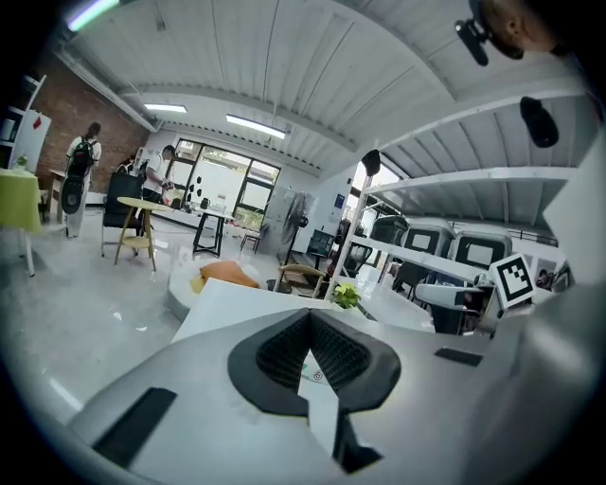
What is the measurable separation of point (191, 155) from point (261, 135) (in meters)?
2.420

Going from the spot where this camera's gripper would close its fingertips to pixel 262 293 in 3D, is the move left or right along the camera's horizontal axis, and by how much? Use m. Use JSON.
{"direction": "left", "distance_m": 0.181}

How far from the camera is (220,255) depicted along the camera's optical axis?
2.483 meters

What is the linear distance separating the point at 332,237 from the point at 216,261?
3717 millimetres

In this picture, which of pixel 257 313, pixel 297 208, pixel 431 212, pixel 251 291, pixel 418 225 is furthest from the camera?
pixel 297 208

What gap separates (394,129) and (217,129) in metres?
4.318

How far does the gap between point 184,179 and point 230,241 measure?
8.682 ft

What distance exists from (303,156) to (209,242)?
337.7 centimetres

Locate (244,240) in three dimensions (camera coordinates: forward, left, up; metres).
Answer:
(3.329, 1.487, 0.008)

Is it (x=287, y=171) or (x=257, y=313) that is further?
(x=287, y=171)

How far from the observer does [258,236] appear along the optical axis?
11.408 feet

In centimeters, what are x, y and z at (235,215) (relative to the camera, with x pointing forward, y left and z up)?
(410.6, 216.7, 77.1)

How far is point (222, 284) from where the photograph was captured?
49.4cm

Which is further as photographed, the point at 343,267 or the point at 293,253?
the point at 293,253

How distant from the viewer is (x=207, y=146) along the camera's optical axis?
11.394ft

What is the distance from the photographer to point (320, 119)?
2.105m

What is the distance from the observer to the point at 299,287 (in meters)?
2.227

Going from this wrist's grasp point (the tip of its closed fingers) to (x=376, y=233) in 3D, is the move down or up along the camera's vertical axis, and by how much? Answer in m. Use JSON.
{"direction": "up", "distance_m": 0.112}

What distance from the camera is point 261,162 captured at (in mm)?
4049

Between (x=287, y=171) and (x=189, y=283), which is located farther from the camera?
(x=287, y=171)

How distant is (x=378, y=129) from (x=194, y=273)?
10.536 ft

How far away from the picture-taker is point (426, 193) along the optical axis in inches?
29.68

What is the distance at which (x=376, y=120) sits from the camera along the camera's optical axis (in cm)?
169.6

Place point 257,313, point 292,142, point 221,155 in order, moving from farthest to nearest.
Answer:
1. point 221,155
2. point 292,142
3. point 257,313

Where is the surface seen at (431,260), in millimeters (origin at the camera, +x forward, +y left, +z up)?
(519, -566, -93)

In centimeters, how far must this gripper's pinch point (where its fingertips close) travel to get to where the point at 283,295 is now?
52.2

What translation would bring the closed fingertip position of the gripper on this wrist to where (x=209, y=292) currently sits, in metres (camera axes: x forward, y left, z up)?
(0.313, 0.339, -0.126)
